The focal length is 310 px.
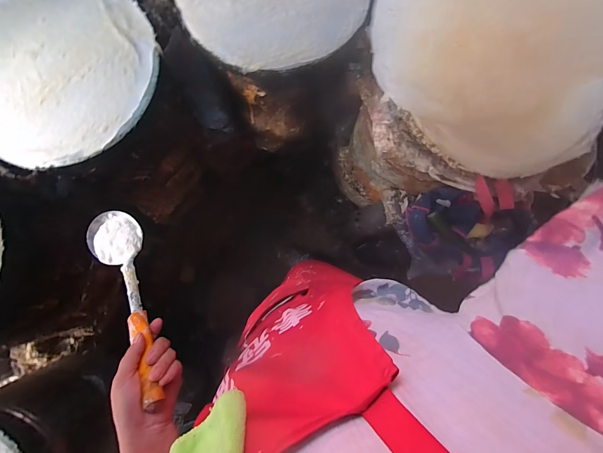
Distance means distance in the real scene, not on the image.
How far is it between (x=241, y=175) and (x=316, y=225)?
0.404 m

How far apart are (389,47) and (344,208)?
70.2cm

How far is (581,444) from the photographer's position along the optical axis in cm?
15.3

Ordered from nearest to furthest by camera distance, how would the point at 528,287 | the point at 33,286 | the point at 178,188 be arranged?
the point at 528,287 → the point at 33,286 → the point at 178,188

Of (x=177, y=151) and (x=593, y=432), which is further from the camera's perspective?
(x=177, y=151)

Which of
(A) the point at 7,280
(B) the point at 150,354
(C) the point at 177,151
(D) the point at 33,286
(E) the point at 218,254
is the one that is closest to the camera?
(B) the point at 150,354

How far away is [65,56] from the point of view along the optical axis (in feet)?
1.793

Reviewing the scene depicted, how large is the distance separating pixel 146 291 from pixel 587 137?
1336 millimetres

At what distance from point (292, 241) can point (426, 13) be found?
1.071 meters

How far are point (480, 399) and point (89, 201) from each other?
100.6 centimetres

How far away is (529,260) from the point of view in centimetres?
25.8

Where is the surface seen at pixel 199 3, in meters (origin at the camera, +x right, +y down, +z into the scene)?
(-0.195, -0.420, 0.568)

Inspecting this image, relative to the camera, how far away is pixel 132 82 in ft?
1.811

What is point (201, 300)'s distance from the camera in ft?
4.213

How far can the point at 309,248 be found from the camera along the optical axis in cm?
143.3

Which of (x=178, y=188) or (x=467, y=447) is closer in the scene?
(x=467, y=447)

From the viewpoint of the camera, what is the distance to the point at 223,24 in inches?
22.18

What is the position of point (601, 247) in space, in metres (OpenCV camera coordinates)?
(0.236, 0.017, 0.253)

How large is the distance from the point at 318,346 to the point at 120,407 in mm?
252

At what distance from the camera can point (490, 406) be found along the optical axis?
7.30 inches

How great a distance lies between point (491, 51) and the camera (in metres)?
0.372

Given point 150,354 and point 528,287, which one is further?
point 150,354

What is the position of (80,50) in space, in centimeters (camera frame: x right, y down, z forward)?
(-41.2, -32.6, 54.9)
